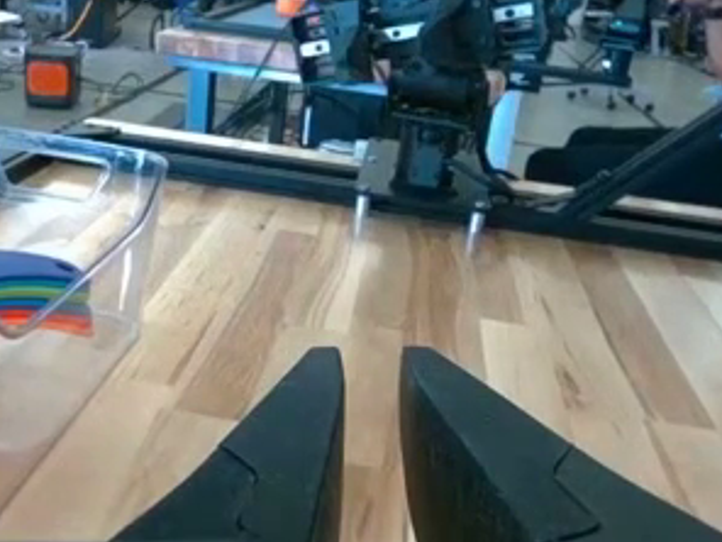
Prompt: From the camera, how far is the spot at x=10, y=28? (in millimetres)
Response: Looks like 4184 millimetres.

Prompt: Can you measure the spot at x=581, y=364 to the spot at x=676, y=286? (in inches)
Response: The distance is about 7.9 inches.

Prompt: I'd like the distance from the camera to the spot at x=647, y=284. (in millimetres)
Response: It's 674 millimetres away.

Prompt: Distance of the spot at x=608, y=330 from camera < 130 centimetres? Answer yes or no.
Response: yes

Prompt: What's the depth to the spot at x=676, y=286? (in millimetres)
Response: That's 678 millimetres.

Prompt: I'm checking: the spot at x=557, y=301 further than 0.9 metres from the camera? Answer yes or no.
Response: no

